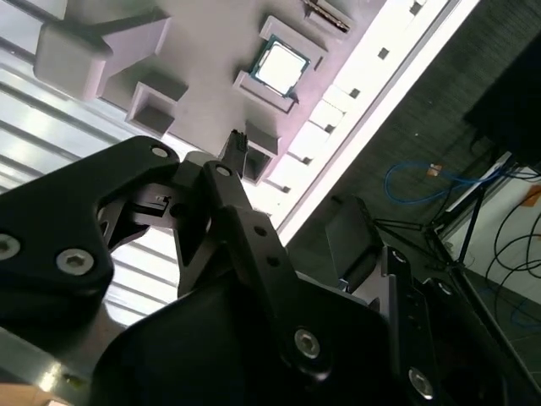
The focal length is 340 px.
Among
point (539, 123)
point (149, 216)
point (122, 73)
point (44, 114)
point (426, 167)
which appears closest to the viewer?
point (149, 216)

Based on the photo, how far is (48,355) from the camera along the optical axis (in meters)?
0.054

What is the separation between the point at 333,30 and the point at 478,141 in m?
1.225

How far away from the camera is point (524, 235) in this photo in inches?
51.08

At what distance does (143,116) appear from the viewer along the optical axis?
0.286 m

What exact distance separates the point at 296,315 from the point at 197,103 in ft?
0.890

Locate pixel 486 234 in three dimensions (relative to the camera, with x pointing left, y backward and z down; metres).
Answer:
(-0.849, -1.297, 0.135)

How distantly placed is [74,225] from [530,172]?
1395mm

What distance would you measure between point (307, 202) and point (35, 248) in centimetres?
32.0

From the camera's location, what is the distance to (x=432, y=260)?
4.961 feet

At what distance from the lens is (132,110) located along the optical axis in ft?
0.881

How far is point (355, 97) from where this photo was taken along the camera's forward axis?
310 millimetres

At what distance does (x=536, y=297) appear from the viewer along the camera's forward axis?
1.506 m

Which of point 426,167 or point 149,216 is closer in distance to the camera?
point 149,216

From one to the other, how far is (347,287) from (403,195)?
134.4cm

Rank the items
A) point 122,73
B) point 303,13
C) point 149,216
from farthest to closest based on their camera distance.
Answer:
point 122,73, point 303,13, point 149,216

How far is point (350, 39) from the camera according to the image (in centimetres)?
27.4

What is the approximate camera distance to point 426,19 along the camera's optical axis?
0.897ft

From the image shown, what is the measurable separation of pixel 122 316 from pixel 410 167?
3.784ft

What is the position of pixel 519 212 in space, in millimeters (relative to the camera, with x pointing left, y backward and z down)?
(-933, -1236, 47)

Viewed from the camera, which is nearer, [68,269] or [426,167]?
[68,269]

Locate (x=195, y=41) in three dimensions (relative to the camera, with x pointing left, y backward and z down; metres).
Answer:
(0.062, -0.277, -0.133)

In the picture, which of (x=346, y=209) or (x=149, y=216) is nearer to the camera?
(x=149, y=216)
